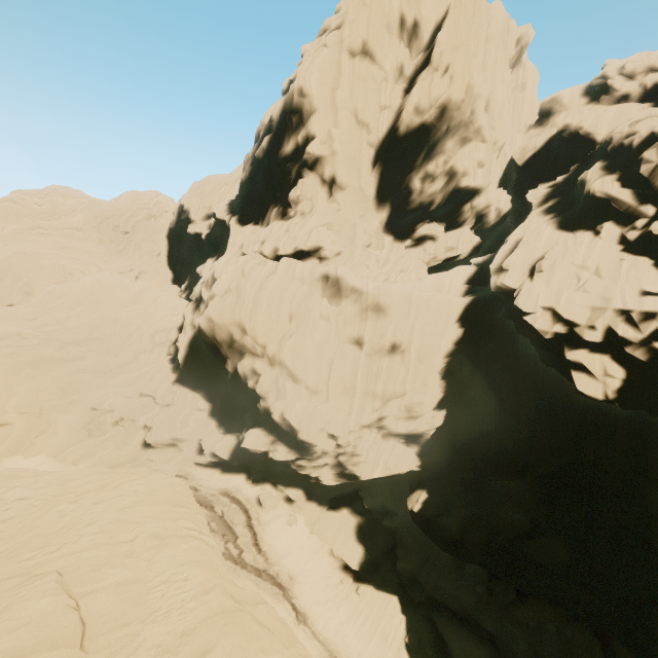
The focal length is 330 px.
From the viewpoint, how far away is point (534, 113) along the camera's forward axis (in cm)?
3712

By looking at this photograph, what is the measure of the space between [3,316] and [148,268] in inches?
717

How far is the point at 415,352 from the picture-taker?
21.4 metres

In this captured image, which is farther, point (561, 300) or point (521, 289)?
point (521, 289)

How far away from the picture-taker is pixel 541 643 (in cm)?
1742

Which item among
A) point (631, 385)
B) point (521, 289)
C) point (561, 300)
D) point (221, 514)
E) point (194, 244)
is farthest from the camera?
point (194, 244)

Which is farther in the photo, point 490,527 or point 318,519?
point 318,519

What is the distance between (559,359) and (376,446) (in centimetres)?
1195

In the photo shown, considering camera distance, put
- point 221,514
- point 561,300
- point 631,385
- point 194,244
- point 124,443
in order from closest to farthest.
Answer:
point 631,385 → point 561,300 → point 221,514 → point 124,443 → point 194,244

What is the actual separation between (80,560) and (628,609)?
22107mm

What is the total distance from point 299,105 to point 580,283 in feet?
71.8

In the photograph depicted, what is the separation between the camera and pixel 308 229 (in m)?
24.3

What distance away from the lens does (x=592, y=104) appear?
33.5 meters

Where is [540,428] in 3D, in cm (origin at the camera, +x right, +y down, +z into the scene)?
(1129, 530, 1758)

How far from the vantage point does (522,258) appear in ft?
70.2

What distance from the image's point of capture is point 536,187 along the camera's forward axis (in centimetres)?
3269

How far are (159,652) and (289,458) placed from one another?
50.2 feet

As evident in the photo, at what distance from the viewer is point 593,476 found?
15.6 m

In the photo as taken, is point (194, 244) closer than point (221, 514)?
No

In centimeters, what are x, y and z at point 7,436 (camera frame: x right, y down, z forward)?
(-2455, 821, 2514)

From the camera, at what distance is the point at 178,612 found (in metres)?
8.84

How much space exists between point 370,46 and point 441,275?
1726 cm

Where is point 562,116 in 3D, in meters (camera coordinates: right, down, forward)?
(24.75, -22.46, 34.81)
